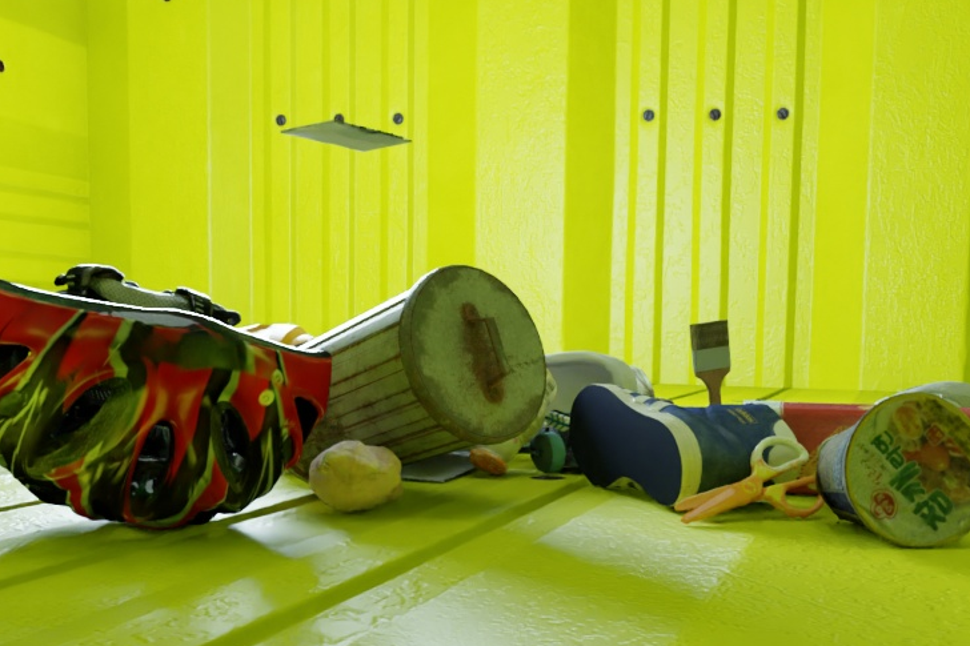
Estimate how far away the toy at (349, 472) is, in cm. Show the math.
Edges: (308, 476), (401, 476)
Physical size parallel to the image plane ≈ 6.6 cm
Size in pixels = 401 − 308 = 93 px
Focal length ≈ 1220 px
Depth = focal length × physical size ÷ size in pixels = 1220 × 6.6 ÷ 93 = 86.6 cm
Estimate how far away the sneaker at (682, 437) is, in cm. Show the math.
Edges: (570, 411), (796, 437)
Physical size parallel to the image plane ≈ 18.6 cm
Size in pixels = √((796 − 570)² + (437 − 411)²) = 227 px
Depth = focal length × physical size ÷ size in pixels = 1220 × 18.6 ÷ 227 = 100.0 cm
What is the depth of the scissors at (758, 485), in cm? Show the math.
Edges: (673, 508), (824, 501)
Physical size parallel to the image plane ≈ 10.9 cm
Size in pixels = √((824 − 673)² + (508 − 501)²) = 151 px
Depth = focal length × physical size ÷ size in pixels = 1220 × 10.9 ÷ 151 = 88.1 cm
